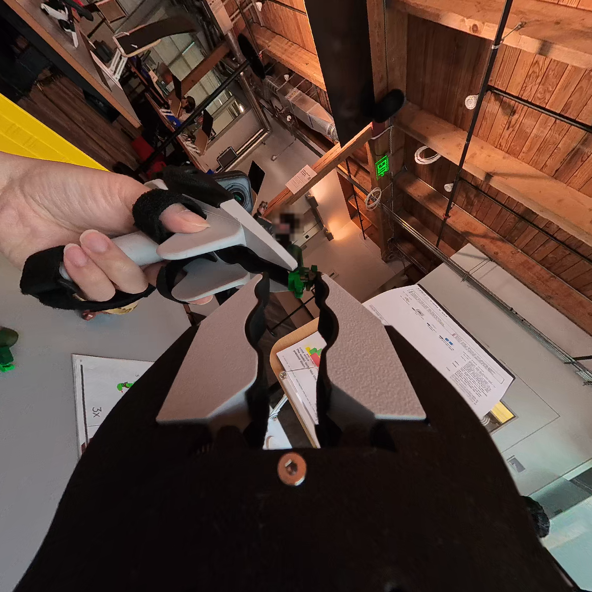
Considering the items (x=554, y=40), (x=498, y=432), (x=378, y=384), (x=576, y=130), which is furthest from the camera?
(x=498, y=432)

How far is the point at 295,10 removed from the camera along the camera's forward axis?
160.22 inches

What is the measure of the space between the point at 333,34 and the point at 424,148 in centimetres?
167.4

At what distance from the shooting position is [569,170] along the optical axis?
92.05 inches

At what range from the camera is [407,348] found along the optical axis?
84mm

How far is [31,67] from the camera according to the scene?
107.2cm

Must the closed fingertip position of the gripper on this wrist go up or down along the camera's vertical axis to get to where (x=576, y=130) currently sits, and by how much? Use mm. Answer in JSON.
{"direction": "up", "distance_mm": 1380}

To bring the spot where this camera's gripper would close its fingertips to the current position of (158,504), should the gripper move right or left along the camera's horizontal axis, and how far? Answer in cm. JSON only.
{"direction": "left", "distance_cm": 2.4}

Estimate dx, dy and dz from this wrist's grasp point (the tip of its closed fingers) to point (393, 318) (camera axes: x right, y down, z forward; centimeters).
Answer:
(21.0, 6.2, 37.6)

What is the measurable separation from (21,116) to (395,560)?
687 mm

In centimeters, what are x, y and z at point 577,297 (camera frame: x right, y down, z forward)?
(355.9, 1.4, 313.8)

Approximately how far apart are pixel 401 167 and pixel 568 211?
8.913 ft

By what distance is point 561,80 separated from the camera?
196.7cm

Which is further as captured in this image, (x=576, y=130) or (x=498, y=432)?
(x=498, y=432)

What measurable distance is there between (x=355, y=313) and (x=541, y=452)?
5.05 metres

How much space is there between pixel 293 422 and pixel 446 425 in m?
2.50

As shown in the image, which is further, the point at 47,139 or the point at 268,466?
the point at 47,139

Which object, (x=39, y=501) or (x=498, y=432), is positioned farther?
(x=498, y=432)

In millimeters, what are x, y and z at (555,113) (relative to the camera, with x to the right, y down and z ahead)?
(2182, -1537, 2087)

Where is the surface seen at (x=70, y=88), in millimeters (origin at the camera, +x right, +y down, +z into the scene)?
(-2940, -2695, 3233)

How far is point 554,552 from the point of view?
2691mm

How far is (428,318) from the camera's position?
1.806 feet

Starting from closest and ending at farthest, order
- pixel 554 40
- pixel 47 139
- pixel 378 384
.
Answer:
pixel 378 384 → pixel 47 139 → pixel 554 40

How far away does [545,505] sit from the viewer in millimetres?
3026

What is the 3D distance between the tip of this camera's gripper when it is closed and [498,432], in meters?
4.88

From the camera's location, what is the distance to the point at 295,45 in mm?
4717

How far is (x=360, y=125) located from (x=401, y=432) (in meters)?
4.10
